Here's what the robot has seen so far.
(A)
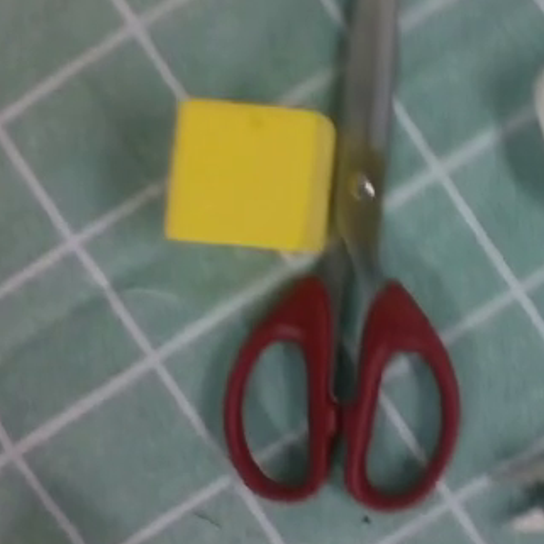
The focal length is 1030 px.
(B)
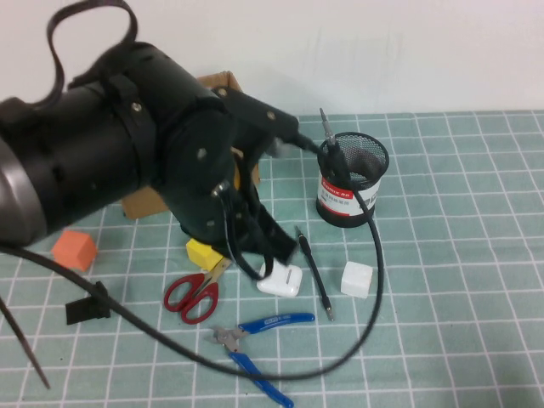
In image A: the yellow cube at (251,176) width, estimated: 39 mm
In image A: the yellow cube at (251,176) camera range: 248 mm
